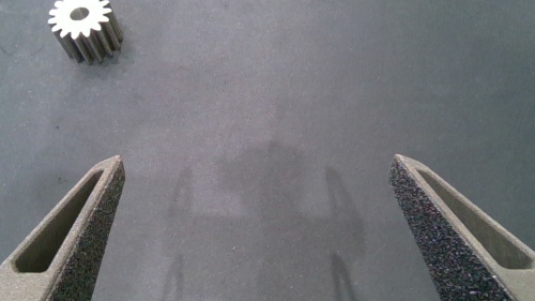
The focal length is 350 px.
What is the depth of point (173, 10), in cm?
31.0
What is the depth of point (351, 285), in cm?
21.6
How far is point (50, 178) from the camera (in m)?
0.252
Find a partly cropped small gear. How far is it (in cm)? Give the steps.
Pixel: (86, 28)
Edges: (61, 43), (111, 10)
Size in the image = sqrt((111 - 61)^2 + (43 - 10)^2) = 60 px
Physical size: about 4.7 cm
Distance = focal length * physical size / size in the image = 350 * 4.7 / 60 = 27.4 cm
